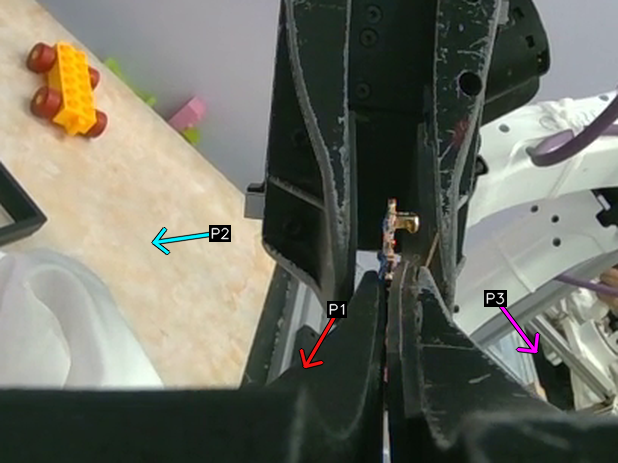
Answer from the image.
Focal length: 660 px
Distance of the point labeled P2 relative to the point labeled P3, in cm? 111.1
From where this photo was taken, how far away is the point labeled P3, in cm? 148.6
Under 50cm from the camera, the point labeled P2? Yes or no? No.
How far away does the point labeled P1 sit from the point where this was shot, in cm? 9.2
